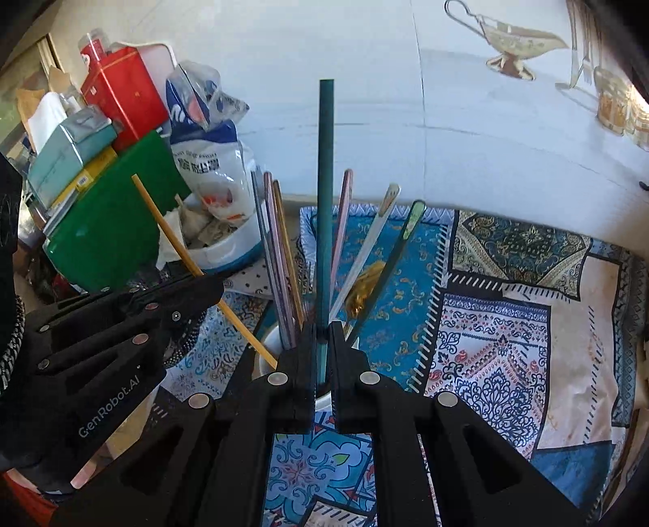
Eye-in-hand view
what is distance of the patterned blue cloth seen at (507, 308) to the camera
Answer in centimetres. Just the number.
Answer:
25.4
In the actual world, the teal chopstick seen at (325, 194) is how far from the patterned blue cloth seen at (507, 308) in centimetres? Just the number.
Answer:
30.7
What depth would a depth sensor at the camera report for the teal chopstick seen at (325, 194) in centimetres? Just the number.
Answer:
8.6
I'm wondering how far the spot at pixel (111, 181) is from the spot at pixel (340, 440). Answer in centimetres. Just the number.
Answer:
47.7
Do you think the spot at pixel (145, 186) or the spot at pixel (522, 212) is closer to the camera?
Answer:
spot at pixel (522, 212)
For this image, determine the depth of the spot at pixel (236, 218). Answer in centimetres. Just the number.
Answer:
32.0
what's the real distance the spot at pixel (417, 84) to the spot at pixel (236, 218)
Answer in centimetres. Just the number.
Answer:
27.9
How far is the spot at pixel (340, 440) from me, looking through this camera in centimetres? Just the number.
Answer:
22.5
